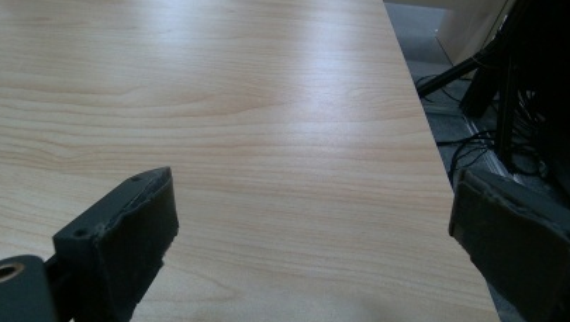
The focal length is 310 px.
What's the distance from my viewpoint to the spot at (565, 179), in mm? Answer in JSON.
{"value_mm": 858}

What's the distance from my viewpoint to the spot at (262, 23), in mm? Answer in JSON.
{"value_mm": 314}

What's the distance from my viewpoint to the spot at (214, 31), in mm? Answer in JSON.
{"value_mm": 293}

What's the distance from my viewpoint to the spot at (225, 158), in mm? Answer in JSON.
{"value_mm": 168}

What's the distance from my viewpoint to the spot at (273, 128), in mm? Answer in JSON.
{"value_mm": 188}

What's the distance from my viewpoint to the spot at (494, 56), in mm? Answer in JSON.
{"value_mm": 867}

